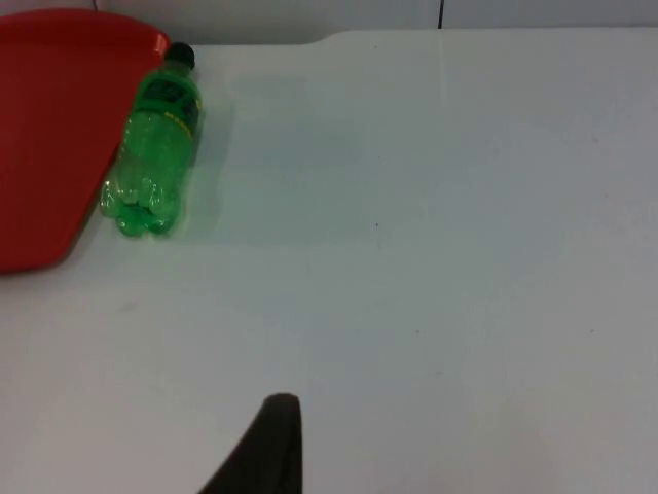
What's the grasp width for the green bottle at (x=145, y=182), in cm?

6.2

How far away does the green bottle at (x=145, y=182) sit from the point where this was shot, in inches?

20.0

